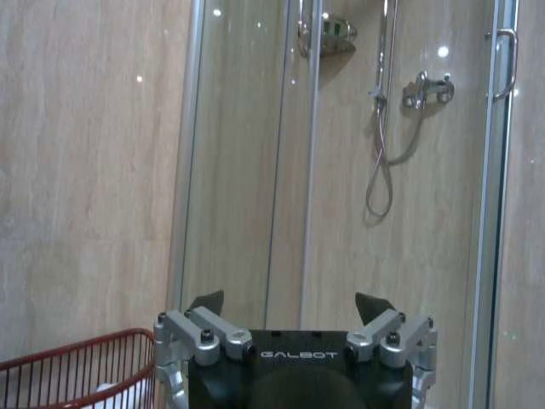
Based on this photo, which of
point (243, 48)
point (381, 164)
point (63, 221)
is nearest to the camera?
point (63, 221)

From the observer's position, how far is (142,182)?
0.80 metres

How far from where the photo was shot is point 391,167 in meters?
1.27

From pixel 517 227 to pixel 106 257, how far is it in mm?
1367

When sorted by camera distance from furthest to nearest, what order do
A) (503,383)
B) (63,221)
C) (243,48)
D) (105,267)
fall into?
(503,383)
(243,48)
(105,267)
(63,221)

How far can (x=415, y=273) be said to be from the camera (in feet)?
3.85

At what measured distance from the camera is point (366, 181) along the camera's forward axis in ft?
4.38

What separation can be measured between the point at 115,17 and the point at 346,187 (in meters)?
1.06

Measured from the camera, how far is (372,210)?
130.5 centimetres

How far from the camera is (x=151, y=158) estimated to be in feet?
2.68

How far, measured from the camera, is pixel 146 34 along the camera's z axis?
787 millimetres

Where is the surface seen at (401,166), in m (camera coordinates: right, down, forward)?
(0.585, -0.142, 1.249)

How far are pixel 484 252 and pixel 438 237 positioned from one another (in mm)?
424

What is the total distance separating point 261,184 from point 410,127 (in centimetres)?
85.8

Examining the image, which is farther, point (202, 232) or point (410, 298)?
point (410, 298)

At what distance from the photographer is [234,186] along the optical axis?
79.8 centimetres

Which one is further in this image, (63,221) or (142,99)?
(142,99)

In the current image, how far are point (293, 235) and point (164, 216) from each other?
16.74 inches

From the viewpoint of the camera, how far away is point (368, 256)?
1.30 metres

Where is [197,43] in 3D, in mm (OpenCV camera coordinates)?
(-241, -396, 893)

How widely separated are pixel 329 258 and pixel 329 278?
0.240 ft

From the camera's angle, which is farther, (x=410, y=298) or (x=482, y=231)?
(x=410, y=298)

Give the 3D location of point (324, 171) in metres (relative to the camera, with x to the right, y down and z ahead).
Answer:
(0.277, -0.145, 1.463)
